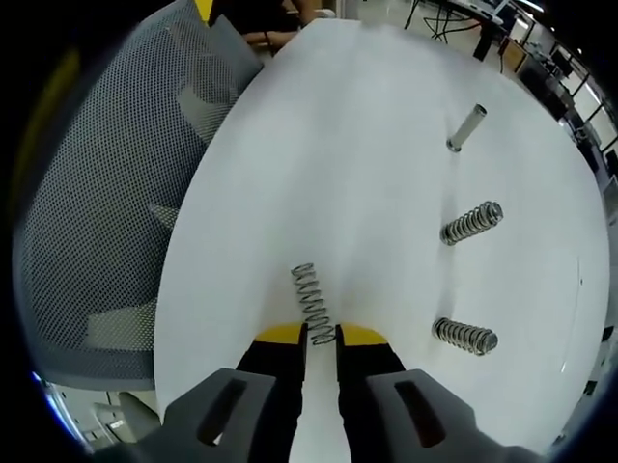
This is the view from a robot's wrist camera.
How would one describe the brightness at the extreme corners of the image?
Very dark, with heavy vignetting
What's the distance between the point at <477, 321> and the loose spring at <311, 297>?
0.138 m
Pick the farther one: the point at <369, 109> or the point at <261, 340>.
The point at <369, 109>
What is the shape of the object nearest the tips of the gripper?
It is a helical coil.
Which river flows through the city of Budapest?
The Danube
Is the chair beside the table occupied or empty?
The chair beside the table appears to be empty.
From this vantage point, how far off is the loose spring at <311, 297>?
0.132 m
